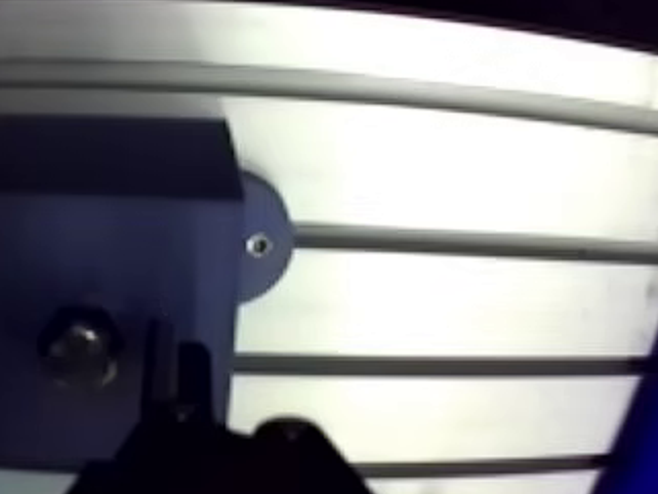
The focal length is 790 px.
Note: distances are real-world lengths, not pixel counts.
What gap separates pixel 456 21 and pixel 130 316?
0.136 meters

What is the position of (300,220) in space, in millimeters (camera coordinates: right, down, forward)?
(-9, -9, 255)

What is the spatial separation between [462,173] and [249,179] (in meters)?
0.071

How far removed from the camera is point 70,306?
179mm

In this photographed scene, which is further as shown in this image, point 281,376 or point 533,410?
point 533,410

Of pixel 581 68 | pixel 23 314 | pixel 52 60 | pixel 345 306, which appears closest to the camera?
pixel 23 314

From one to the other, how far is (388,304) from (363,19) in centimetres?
9.8

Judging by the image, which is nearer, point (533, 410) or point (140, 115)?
point (140, 115)

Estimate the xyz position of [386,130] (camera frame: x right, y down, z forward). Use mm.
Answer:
(19, -37, 248)

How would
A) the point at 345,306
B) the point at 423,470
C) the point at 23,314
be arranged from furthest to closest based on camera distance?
the point at 423,470 → the point at 345,306 → the point at 23,314

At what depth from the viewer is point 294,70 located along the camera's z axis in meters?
0.240

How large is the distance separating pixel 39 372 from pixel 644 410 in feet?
0.833

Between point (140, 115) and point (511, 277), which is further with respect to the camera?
point (511, 277)

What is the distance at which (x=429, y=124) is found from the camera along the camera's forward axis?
0.819 ft

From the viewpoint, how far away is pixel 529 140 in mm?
258

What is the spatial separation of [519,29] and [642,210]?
85 mm

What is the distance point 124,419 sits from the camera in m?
0.193

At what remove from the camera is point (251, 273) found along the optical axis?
0.249 m

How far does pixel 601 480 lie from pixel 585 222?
0.133 m

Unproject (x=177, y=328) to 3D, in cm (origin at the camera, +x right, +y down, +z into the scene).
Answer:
(-3.6, 2.0, 18.5)

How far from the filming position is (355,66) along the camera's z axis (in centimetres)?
23.7

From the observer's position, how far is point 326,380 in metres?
0.284

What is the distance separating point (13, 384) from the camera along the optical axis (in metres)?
0.183
